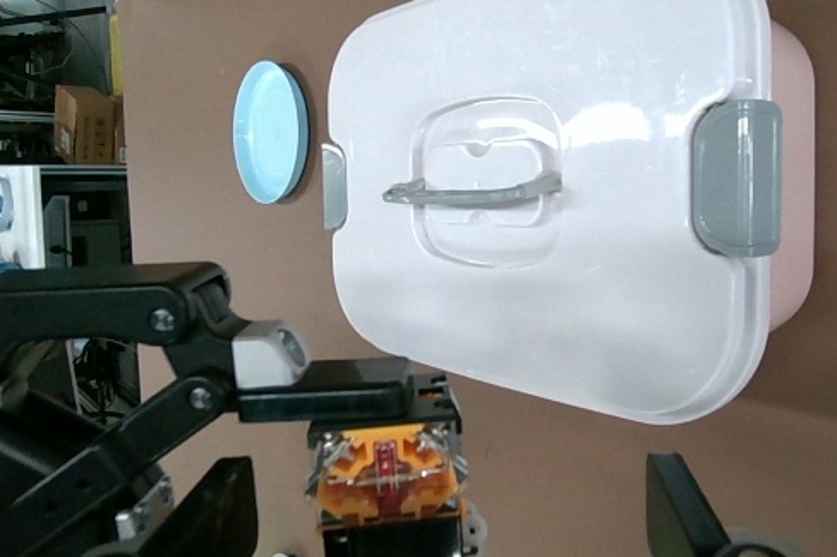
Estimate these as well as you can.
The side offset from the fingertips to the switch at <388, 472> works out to 0.6 inches to the left.
